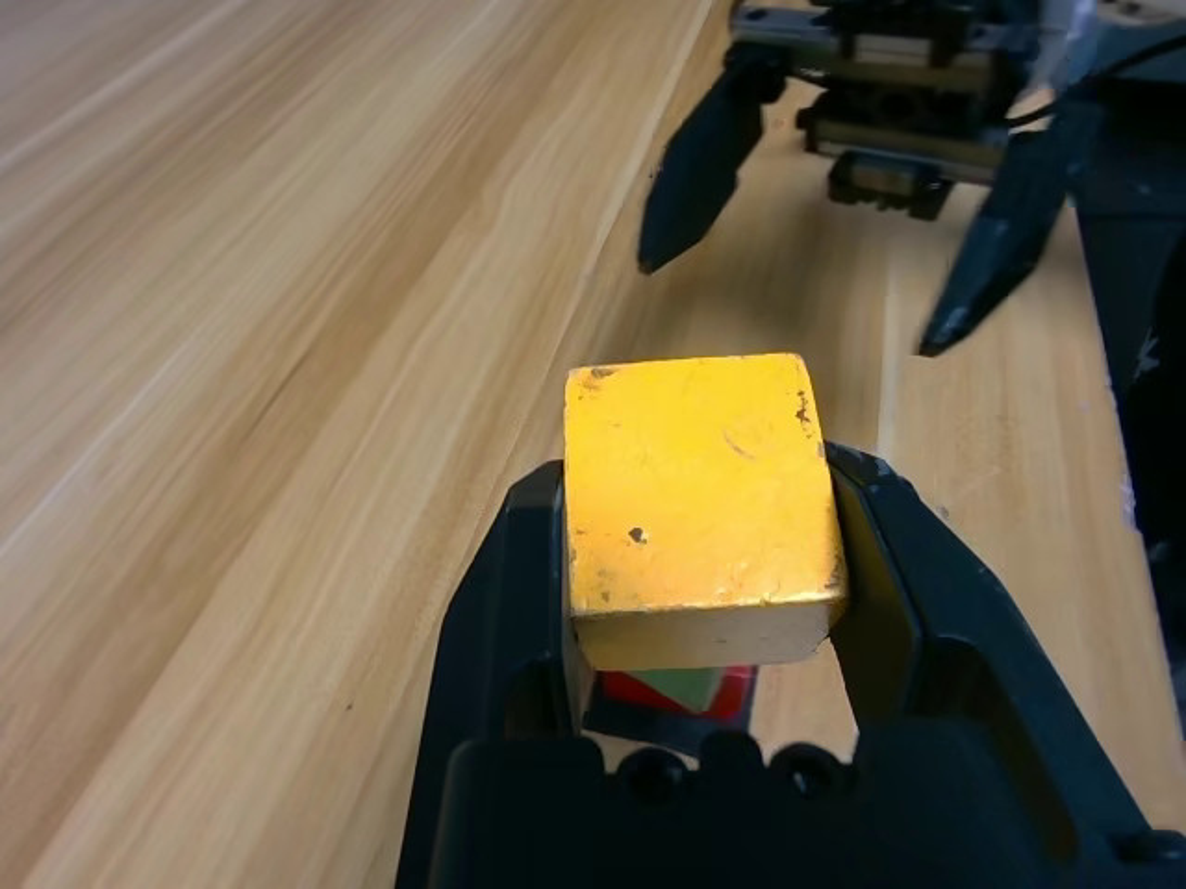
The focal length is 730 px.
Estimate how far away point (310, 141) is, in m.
0.411
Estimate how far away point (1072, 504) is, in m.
0.268
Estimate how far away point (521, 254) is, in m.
0.356
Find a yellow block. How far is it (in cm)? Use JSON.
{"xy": [706, 554], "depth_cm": 10.0}
